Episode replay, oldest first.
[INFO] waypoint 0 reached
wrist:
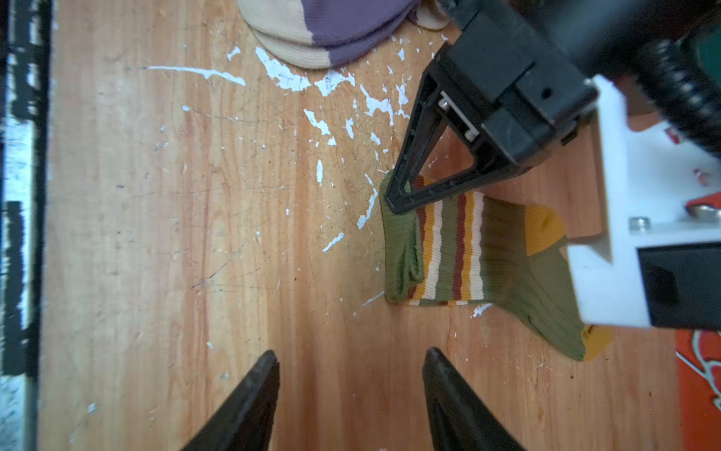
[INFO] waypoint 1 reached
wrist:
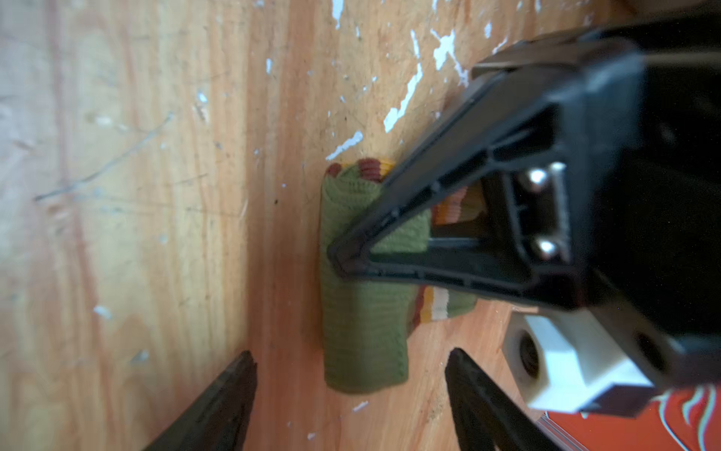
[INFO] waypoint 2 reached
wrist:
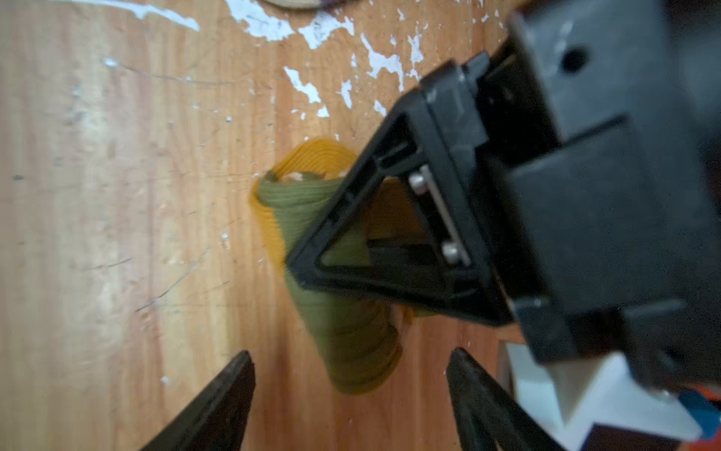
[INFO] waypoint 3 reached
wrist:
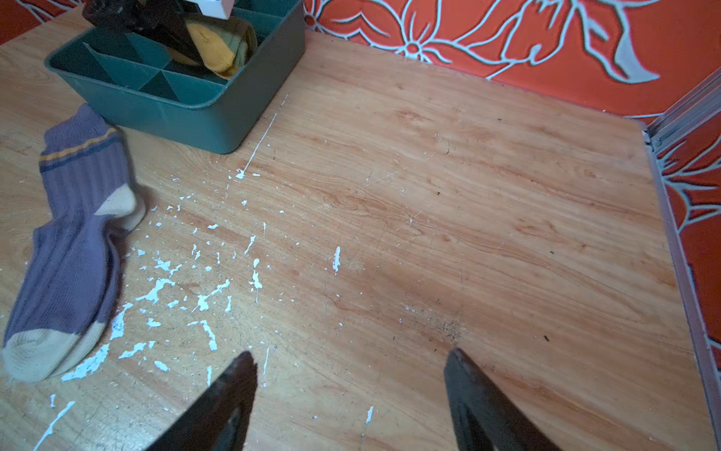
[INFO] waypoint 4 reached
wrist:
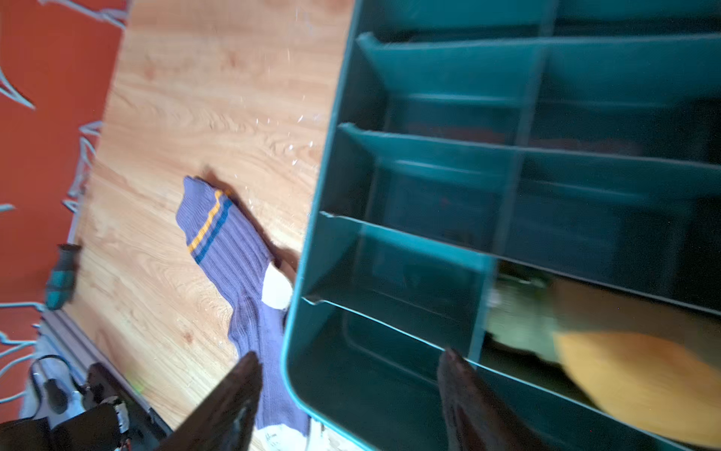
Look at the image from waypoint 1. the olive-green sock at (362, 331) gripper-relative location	Right by 0.2 inches, then up by 0.2 inches, then forward by 0.3 inches.
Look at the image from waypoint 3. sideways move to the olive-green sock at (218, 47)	Left by 6.1 inches.
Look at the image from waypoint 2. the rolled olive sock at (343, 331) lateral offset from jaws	Left by 0.1 inches.
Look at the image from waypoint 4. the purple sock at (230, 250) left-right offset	Left by 5.6 inches.
